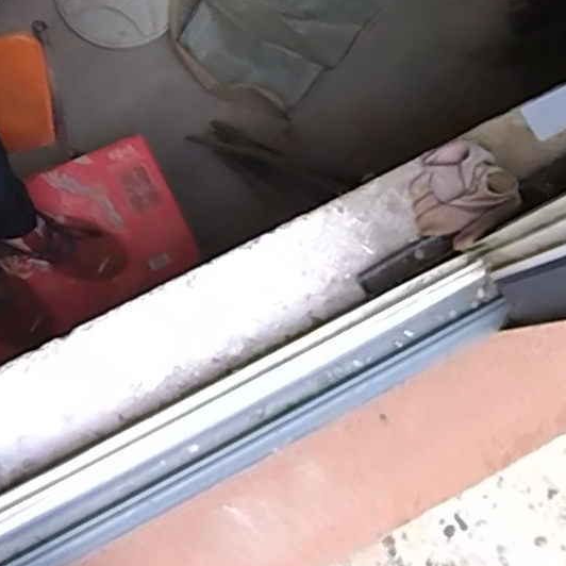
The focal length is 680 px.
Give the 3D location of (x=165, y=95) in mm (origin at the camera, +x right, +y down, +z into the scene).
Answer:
(-311, -495, 1719)

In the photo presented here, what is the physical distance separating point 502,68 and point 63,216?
1191mm

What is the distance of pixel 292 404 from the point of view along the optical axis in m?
0.608

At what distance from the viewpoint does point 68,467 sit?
1.933 ft

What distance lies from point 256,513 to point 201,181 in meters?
1.191

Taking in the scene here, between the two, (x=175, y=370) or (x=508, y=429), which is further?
(x=508, y=429)

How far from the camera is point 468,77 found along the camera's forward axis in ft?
5.873

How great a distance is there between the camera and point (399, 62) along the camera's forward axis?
1.800 metres

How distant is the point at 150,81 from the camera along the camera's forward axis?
1712mm

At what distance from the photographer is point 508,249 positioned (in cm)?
58.1

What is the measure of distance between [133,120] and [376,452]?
1.286 m

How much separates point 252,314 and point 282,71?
1217 mm

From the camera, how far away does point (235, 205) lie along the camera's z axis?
1.716m

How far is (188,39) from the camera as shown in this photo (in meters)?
1.711

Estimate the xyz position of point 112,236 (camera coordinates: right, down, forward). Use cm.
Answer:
(-32.8, -9.1, 126.8)

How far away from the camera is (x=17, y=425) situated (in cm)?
60.2

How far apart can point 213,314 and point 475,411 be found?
266 millimetres

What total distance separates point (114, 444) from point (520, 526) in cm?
116.5

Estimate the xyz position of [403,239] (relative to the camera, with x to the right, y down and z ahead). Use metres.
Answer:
(0.111, -0.044, 0.654)
